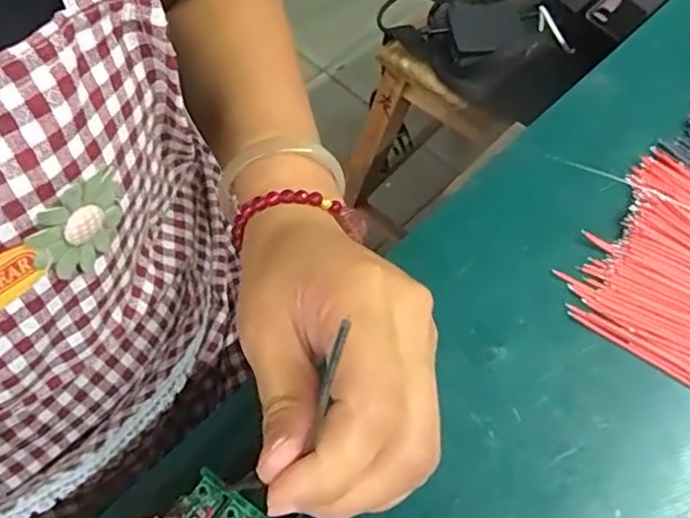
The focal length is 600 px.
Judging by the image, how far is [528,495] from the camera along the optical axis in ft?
0.87

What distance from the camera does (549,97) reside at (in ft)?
2.08

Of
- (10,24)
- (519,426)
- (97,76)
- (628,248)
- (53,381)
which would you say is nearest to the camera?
(10,24)

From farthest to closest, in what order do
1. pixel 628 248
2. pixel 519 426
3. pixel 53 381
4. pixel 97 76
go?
pixel 628 248 → pixel 519 426 → pixel 53 381 → pixel 97 76

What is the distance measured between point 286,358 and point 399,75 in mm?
556

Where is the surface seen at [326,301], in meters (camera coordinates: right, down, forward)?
(-0.005, 0.012, 0.185)

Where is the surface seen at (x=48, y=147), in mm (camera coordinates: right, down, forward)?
(-89, -34, 181)

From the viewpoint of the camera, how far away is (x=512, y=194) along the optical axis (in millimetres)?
326

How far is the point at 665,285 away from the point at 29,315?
28.5cm

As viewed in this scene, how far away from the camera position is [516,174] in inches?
13.05

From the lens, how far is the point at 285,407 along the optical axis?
7.29 inches

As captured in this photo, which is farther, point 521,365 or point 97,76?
point 521,365

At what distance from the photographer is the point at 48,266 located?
200 millimetres

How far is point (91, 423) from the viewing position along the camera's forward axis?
1.005ft

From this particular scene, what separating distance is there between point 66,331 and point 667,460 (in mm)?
260

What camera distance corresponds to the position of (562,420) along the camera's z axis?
0.28 m

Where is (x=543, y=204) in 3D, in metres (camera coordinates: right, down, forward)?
(0.109, -0.031, 0.326)

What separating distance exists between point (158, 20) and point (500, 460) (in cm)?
22.7

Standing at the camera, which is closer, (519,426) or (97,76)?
(97,76)

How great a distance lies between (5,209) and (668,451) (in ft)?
0.93

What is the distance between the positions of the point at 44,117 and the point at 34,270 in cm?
5.2

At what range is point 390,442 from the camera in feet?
0.56

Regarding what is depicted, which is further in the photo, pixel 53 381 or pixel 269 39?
pixel 269 39
